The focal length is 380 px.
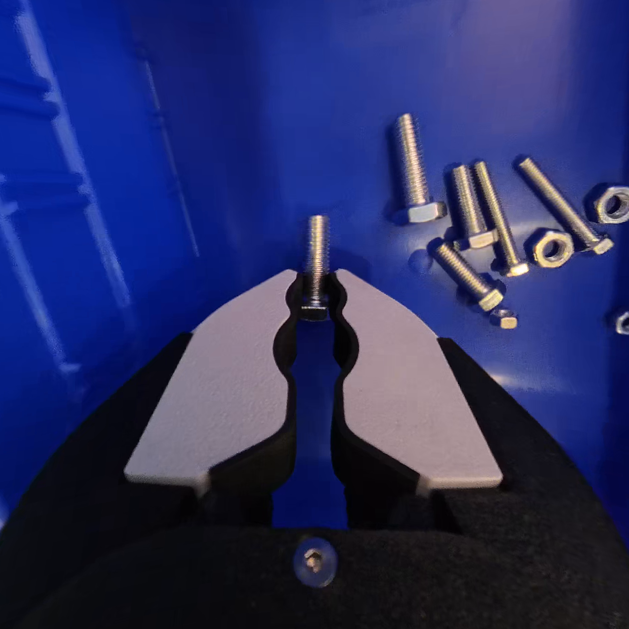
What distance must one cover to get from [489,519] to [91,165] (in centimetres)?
12.6

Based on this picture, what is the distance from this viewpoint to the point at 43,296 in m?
0.091

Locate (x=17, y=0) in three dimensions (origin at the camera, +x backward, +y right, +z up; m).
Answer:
(-0.089, -0.072, 0.076)

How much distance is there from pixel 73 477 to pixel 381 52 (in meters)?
0.147

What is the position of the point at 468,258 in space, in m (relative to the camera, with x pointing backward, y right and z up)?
(-0.148, 0.061, 0.023)

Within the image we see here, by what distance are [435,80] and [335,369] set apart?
0.121 m

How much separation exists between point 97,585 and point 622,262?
0.601 ft

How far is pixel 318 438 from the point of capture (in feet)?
0.617

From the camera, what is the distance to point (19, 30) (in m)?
0.089

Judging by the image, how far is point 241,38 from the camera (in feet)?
0.423

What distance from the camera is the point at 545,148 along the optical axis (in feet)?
0.437

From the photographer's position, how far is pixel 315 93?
0.133 metres

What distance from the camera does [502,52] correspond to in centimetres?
12.4

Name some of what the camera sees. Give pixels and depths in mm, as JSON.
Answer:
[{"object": "blue bin", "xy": [16, 150], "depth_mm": 87}, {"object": "short hex bolt", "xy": [315, 262], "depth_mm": 132}, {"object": "stubby bolt", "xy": [467, 206], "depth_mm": 133}, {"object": "thick bolt", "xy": [412, 172], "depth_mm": 130}, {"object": "small bolt", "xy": [466, 276], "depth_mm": 143}, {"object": "medium nut", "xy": [552, 248], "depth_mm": 144}]

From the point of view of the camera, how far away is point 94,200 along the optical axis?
0.351 feet
